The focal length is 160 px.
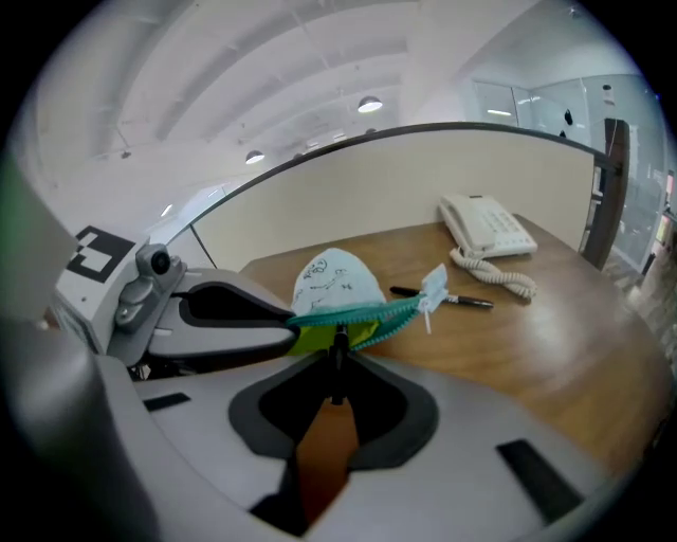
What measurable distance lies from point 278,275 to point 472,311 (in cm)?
43.5

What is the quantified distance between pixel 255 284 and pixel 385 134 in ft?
1.495

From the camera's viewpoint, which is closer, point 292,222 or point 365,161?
point 365,161

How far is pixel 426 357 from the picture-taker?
5.98 inches

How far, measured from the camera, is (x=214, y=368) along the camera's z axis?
0.080m

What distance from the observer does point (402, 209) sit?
1.386ft

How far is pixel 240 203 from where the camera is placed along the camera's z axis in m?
0.487

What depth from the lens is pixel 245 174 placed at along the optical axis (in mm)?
3995

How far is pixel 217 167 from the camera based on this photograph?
332.6 cm

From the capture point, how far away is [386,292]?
256 millimetres

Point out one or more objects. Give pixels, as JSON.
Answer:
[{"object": "slim black pen", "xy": [339, 363]}]

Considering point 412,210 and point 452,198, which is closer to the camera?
point 452,198

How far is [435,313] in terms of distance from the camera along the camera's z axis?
0.193 m

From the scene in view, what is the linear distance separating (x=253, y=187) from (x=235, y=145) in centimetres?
527.0

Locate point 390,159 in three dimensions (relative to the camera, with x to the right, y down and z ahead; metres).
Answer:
(0.129, -0.294, 0.355)

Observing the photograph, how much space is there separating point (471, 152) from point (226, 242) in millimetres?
915

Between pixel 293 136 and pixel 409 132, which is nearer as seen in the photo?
pixel 409 132

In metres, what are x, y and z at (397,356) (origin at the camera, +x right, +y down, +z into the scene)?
(0.064, 0.096, 0.165)
